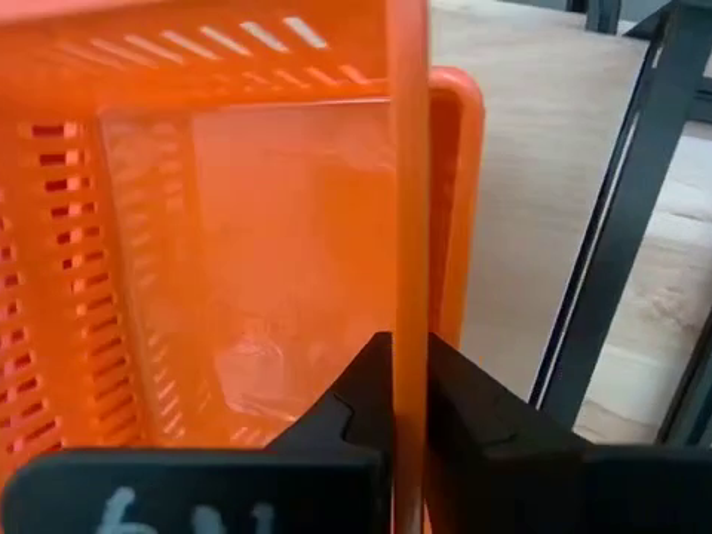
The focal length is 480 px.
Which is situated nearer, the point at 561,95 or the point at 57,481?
the point at 57,481

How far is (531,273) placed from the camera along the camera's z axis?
18.8 centimetres

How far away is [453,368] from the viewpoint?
82 millimetres

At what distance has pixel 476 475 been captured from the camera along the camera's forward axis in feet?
0.191

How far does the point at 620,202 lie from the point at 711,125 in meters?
0.205

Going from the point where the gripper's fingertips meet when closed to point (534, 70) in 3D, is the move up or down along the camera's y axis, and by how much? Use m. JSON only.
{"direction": "up", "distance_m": 0.092}

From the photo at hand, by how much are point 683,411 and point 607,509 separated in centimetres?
34.5

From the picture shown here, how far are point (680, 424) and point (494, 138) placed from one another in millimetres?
252

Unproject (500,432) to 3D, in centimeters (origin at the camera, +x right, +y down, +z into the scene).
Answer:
(1.9, 2.1, 6.1)

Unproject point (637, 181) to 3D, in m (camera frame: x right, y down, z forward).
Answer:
(0.085, -0.026, 0.145)

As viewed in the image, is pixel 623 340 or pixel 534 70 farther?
pixel 623 340

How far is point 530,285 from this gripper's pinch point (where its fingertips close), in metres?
0.099

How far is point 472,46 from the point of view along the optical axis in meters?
0.181

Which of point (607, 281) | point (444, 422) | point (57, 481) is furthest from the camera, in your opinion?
point (607, 281)

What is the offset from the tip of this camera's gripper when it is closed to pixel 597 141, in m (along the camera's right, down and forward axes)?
(0.079, -0.065, 0.066)

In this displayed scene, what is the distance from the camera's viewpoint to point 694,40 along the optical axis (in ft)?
0.454

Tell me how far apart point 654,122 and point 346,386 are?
0.129 meters

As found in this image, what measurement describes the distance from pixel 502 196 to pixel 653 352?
212mm

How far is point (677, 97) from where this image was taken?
0.141 meters

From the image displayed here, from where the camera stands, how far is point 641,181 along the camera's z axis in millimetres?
145

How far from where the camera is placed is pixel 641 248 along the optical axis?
0.312 meters

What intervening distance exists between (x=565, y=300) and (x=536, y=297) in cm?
1.1

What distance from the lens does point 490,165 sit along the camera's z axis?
0.185 meters

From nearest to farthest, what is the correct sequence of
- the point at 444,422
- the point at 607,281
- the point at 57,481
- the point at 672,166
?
the point at 57,481, the point at 444,422, the point at 607,281, the point at 672,166

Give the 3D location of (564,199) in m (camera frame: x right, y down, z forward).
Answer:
(0.079, -0.025, 0.181)

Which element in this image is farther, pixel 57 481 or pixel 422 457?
pixel 422 457

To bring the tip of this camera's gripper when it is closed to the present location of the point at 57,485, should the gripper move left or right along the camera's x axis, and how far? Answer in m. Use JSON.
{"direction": "left", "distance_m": 0.030}
